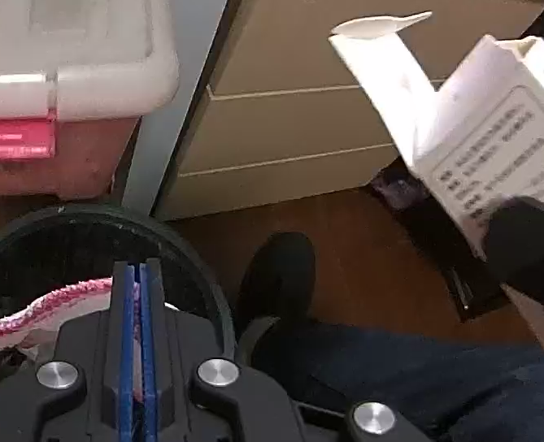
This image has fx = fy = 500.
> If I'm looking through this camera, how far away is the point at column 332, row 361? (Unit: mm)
495
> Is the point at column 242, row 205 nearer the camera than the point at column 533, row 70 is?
no
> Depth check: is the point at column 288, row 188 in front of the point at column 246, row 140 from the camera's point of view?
no
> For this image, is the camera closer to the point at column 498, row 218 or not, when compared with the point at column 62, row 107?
yes
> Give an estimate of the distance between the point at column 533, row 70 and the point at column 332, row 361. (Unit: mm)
443
